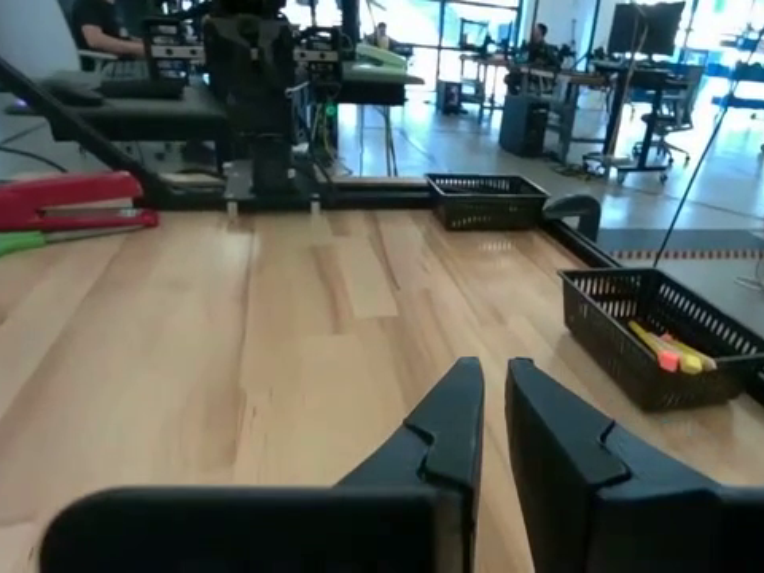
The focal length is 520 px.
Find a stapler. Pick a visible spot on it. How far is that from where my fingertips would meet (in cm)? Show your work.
Where the fingertips would meet: at (499, 379), depth: about 10.9 cm
Stapler: at (24, 206), depth: about 55.2 cm
Ahead = object depth - fingertip depth = 55.2 - 10.9 = 44.3 cm
Right of the fingertips: about -46.9 cm
Down from the fingertips: about -11.1 cm
Straight-line distance = sqrt(ahead^2 + right^2 + down^2) = sqrt(44.3^2 + (-46.9)^2 + (-11.1)^2) = 65.5 cm
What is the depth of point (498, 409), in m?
0.372
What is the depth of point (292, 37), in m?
0.501
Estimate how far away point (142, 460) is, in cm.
29.9
